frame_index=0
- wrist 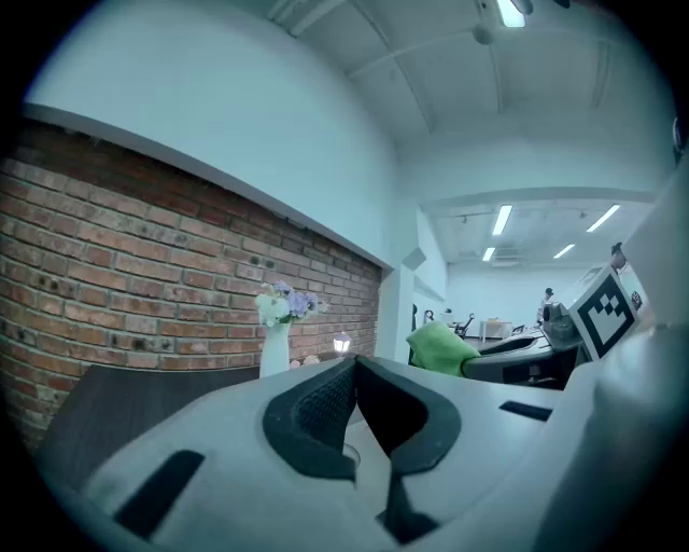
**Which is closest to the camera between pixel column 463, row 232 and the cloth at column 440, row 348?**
The cloth at column 440, row 348.

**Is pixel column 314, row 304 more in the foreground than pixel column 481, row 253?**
Yes.

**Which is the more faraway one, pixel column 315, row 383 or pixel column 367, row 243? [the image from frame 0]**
Pixel column 367, row 243.

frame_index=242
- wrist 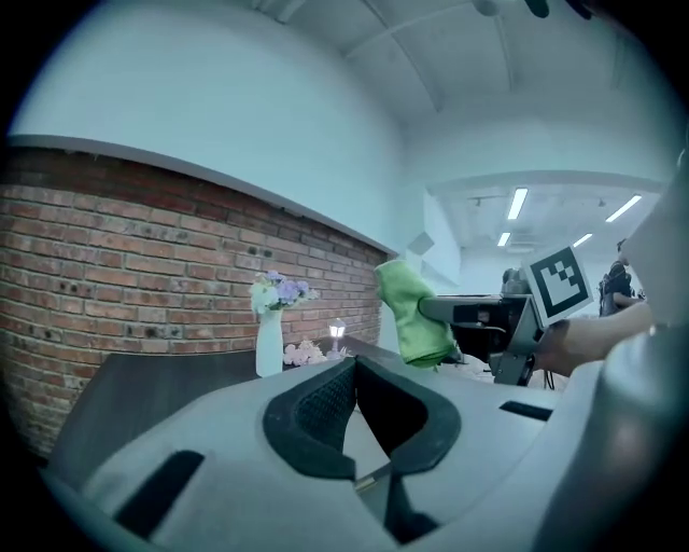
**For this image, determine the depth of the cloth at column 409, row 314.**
21.2 centimeters.

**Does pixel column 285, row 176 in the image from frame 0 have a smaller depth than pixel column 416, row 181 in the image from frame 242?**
Yes.

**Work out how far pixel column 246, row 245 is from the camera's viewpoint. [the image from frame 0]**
58.3 centimeters.

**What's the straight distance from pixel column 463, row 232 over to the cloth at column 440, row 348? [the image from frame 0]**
381.0 centimeters.

